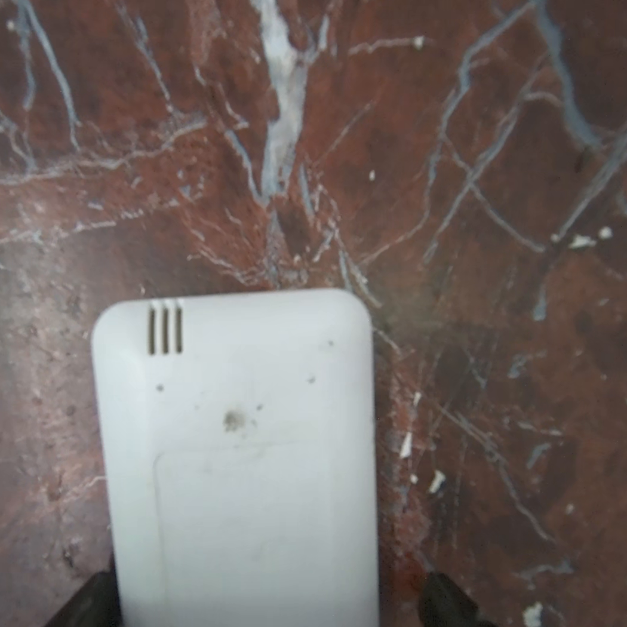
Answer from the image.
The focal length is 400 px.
The gripper tips — how far from the closed back cover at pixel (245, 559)? A rough figure will do.
The gap is 19 mm.

What's the distance between the gripper's fingertips and the remote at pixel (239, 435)? A rough figure will do.
I estimate 41 mm.

